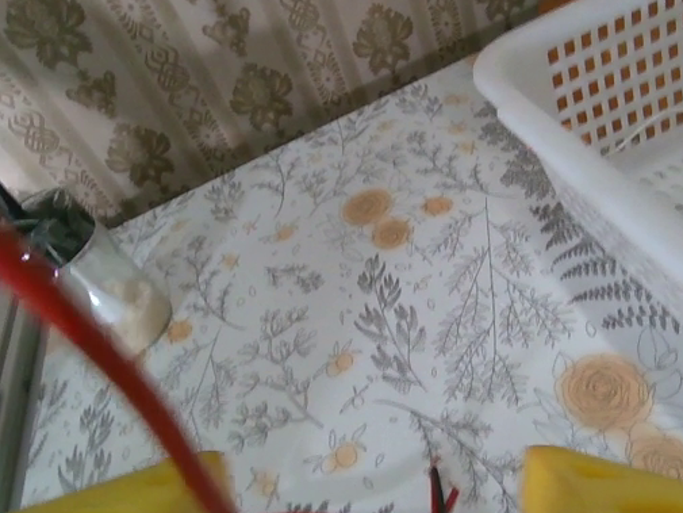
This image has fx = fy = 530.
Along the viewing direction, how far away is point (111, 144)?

approx. 544 mm

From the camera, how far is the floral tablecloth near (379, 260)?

approx. 355 mm

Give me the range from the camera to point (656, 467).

approx. 210 mm

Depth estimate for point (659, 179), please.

approx. 312 mm

